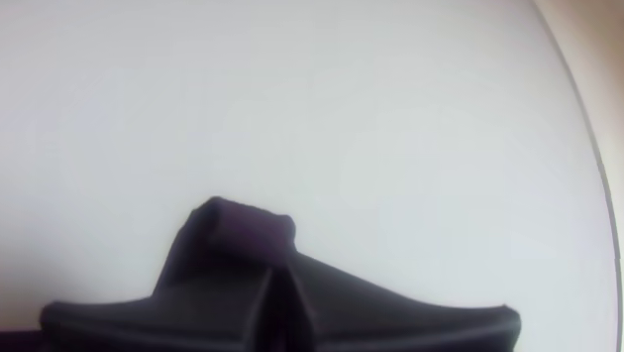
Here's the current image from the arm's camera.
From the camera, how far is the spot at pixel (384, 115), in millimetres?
It's about 457 millimetres away.
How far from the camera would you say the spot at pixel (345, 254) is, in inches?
Somewhere near 15.3 inches.
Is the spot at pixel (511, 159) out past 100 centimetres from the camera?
no
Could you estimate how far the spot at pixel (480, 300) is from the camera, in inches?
That's 15.7 inches.
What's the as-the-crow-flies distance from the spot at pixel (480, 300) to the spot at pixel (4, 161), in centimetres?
~70.3 centimetres
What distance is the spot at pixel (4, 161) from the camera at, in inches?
13.5 inches from the camera.
